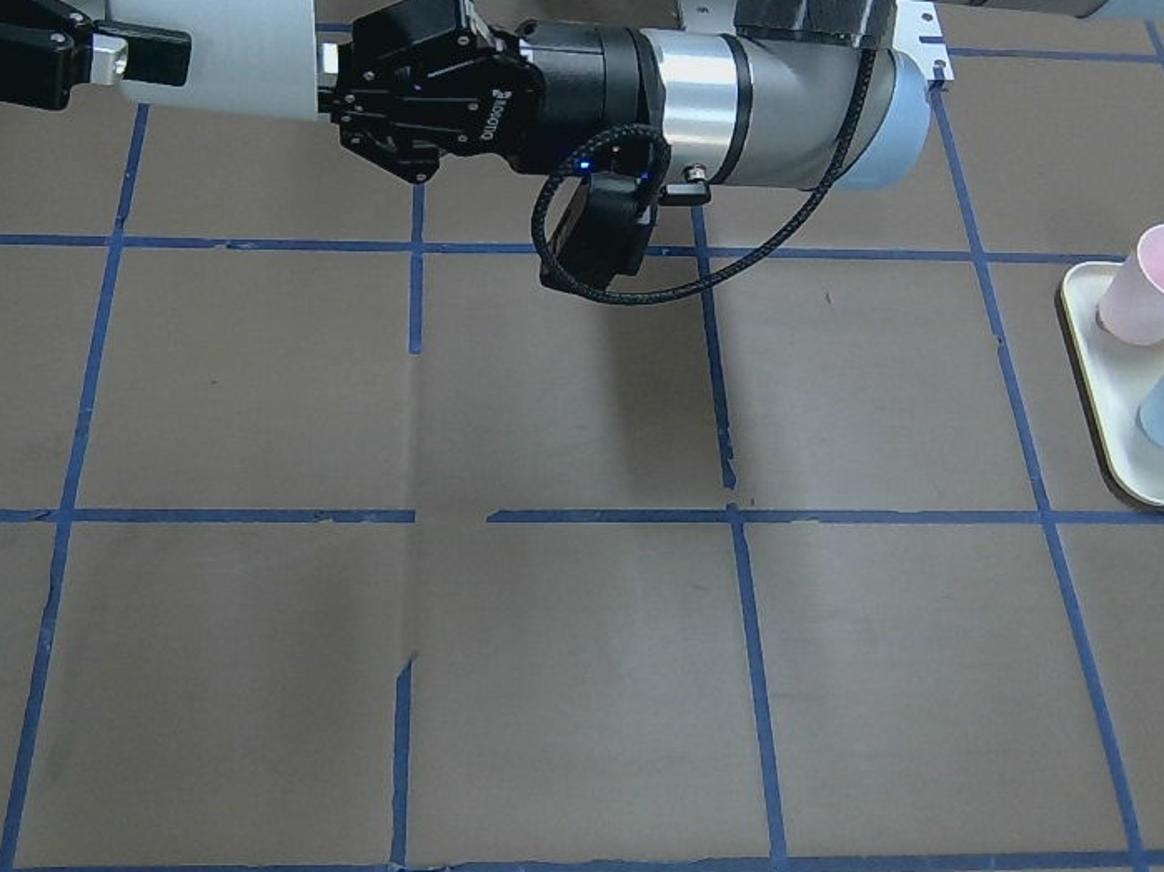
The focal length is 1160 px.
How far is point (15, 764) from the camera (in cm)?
75.3
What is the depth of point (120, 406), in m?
0.889
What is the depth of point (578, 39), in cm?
54.8
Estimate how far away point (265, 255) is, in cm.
95.5
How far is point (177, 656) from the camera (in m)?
0.794
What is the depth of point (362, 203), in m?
0.992
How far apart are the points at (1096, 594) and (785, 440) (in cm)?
24.5
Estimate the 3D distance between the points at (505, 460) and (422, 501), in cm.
7.1
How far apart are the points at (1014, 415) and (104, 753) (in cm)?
71.5
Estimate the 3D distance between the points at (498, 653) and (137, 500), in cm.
28.7
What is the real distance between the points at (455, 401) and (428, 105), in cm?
38.9
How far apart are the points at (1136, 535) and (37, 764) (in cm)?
79.5
